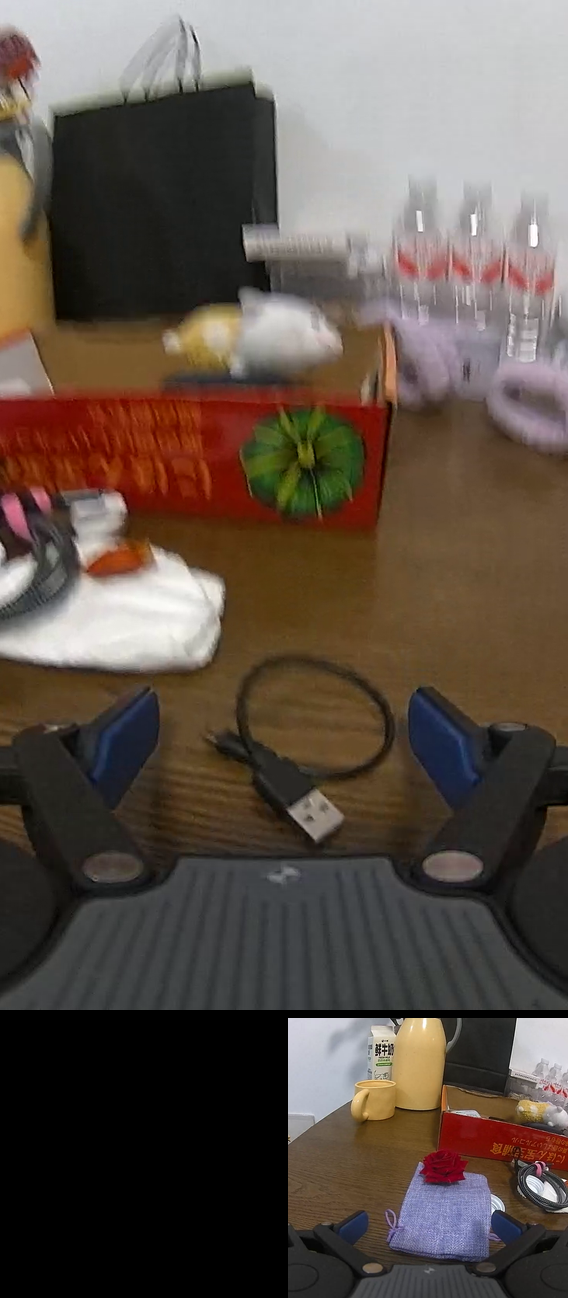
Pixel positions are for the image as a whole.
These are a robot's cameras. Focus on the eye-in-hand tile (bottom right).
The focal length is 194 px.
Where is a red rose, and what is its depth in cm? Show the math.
Position in the image: (443, 1167)
Edge pixels: (423, 1163), (464, 1172)
Apparent size = √((464 − 423)² + (1172 − 1163)²) = 42 px
Physical size ≈ 5.2 cm
Depth = focal length × physical size / apparent size = 194 × 5.2 / 42 = 24.0 cm
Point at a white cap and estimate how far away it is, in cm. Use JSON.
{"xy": [497, 1202], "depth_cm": 21.4}
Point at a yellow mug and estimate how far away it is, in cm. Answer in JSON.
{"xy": [374, 1100], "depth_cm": 38.5}
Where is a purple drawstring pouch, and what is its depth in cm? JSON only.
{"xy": [444, 1219], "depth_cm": 18.7}
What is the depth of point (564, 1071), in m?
0.574
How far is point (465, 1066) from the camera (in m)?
0.552
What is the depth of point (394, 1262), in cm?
15.5
